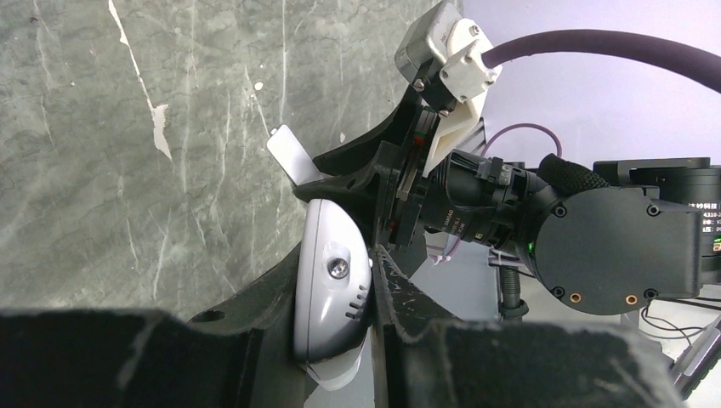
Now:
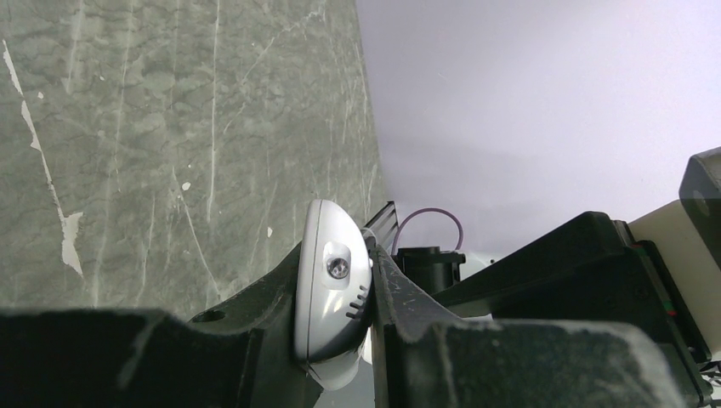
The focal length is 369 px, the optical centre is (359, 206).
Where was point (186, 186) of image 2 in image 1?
[259, 86]
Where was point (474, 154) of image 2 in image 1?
[583, 60]
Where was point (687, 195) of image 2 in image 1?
out of view
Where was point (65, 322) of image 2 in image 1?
on the gripper
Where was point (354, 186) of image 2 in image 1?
hidden
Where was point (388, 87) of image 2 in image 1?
out of view
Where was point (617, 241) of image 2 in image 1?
moved
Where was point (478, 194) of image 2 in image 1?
[583, 108]
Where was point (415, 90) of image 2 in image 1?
out of view
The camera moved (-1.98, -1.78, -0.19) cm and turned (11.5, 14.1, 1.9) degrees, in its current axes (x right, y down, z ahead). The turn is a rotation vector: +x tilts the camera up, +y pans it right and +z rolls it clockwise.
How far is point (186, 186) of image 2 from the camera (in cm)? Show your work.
Match in image 1: (259, 86)
Lens distortion: small
Corrected for the turn = (259, 86) rotated by (-11.5, -14.1, -1.9) degrees = (156, 161)
Parallax in x = 156 - 186 = -30 px
Pixels from centre = 156 - 359 = -203 px
Depth = (focal length * move right - pixels from centre * move ahead) / parallax = (369 * (-1.98) - (-203) * (-0.19)) / (-30) = (-730.62 - 38.57) / (-30) = -769.19 / (-30) = 25.6 cm
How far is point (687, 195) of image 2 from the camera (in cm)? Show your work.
Match in image 1: out of view, so can't triangulate
Depth by eye ~ 13.4 cm
